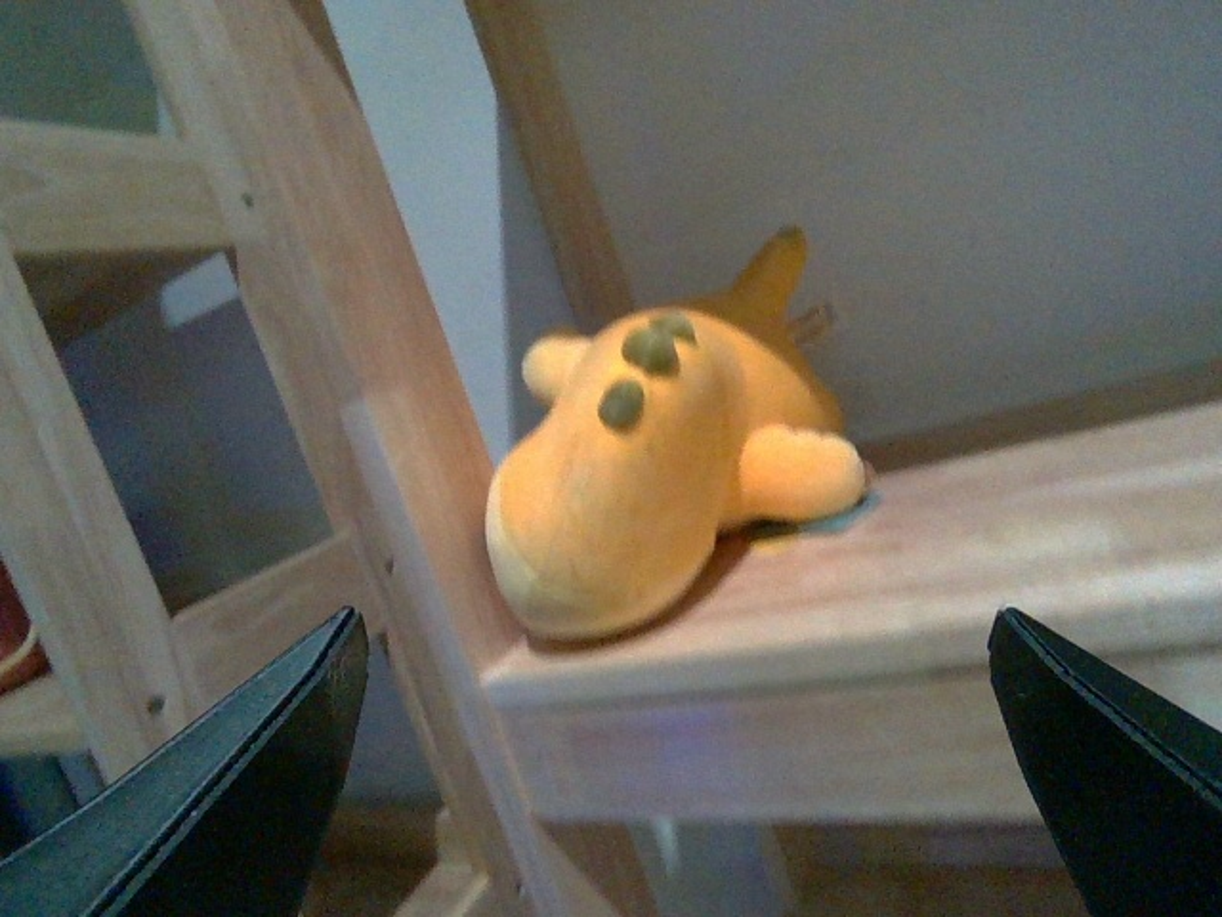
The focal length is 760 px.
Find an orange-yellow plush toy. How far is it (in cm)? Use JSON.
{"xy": [650, 469], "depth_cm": 29.4}
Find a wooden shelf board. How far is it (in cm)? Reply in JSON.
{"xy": [1032, 554], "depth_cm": 27.4}
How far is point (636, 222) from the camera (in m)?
0.566
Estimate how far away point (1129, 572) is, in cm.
24.1
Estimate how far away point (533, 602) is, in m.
0.308
